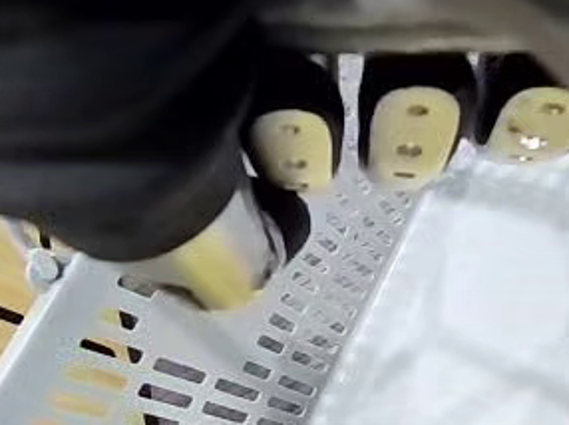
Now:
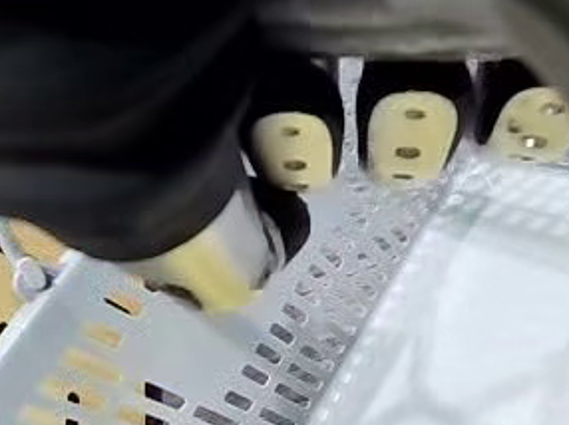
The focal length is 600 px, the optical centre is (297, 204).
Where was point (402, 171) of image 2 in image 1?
on the gripper
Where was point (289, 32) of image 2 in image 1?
on the gripper
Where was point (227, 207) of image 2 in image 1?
on the gripper
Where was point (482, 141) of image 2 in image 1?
on the gripper
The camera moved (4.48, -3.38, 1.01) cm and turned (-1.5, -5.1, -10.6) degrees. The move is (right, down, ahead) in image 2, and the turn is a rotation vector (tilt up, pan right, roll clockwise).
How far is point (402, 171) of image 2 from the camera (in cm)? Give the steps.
In image 1: it moves with the camera, so can't triangulate
Estimated depth ≈ 10.7 cm
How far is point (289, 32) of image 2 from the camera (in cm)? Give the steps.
In image 1: it moves with the camera, so can't triangulate
Estimated depth ≈ 7.0 cm
